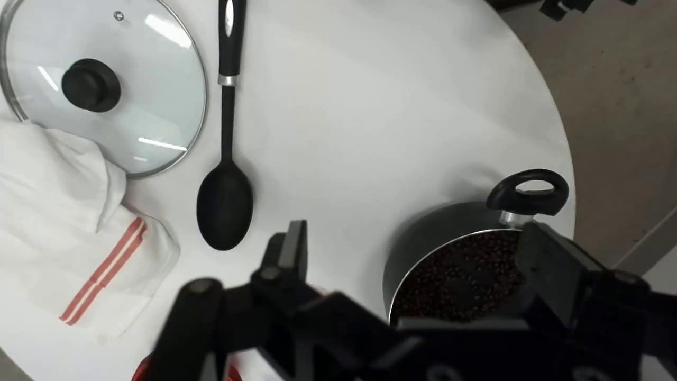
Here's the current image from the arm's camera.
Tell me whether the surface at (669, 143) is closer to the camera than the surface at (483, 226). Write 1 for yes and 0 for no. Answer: 0
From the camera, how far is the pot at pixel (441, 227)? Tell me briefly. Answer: Depth: 19.6 inches.
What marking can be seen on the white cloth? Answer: The white cloth has red stripes near its edge.
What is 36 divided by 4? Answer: Nine
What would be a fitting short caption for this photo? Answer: Robot gripper above a kitchenware-covered table
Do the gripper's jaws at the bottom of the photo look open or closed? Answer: The gripper looks open, with its two jaws spread apart.
